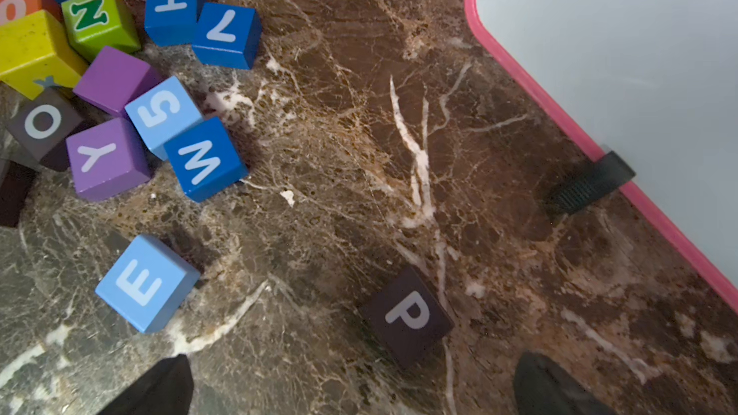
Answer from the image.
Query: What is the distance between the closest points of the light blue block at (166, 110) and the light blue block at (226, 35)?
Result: ~0.7 in
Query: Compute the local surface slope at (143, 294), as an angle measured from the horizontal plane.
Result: ~0°
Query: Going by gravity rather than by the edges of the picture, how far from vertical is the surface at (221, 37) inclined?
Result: ~88°
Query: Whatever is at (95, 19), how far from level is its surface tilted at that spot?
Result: ~1°
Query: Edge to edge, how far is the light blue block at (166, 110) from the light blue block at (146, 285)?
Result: ~1.5 in
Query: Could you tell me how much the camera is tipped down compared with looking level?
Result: ~76°
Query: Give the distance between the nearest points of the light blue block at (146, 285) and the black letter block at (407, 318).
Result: ~3.0 in
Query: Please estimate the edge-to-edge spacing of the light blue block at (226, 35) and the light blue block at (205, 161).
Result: ~1.4 in
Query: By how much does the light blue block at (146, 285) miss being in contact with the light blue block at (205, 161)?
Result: ~0.9 in
